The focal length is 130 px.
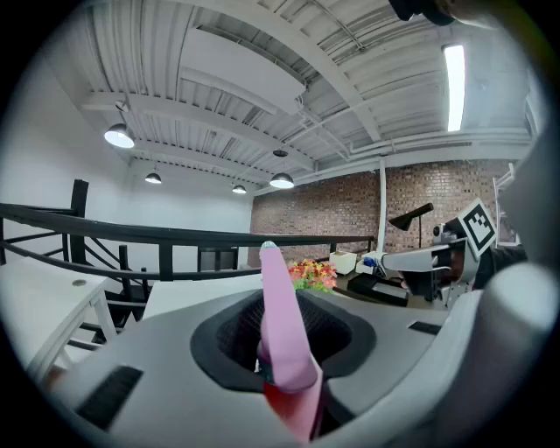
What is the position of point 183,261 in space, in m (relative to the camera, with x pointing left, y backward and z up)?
(3.648, -4.253, -1.419)

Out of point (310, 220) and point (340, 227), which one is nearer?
point (340, 227)

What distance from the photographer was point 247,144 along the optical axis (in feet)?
10.124

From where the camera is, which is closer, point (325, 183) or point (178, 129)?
point (178, 129)

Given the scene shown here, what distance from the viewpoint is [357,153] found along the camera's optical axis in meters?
2.548

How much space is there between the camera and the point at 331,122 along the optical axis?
206.7 cm

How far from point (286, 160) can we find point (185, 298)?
4157 millimetres

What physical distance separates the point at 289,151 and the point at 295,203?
170.2 cm

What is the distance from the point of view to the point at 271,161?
3.977 metres

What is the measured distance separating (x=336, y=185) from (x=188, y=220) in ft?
16.500

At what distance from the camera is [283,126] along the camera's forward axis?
2.362m

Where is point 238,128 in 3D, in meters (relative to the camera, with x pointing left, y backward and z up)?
(0.826, -2.240, 1.915)

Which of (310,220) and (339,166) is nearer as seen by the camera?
(339,166)

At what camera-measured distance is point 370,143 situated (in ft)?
7.877

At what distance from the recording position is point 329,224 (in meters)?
3.354

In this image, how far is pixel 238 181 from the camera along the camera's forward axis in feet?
17.893

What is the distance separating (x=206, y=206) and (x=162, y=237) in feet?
15.769

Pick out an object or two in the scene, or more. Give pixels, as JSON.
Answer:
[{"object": "pink spray bottle", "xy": [283, 325]}]
